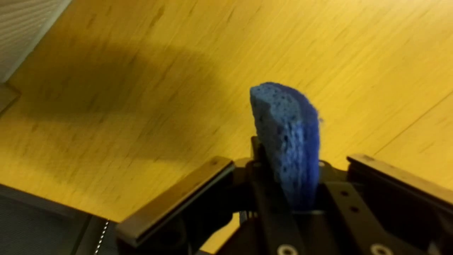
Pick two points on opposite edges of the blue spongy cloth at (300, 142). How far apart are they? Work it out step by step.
True size ≈ 2.4 cm
Opposite edges: (265, 150), (319, 139)
Apparent size = sqrt((319 - 265)^2 + (150 - 139)^2) = 55 px
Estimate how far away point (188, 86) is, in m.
0.224
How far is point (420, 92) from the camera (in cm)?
24.0
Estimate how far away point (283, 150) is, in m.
0.103
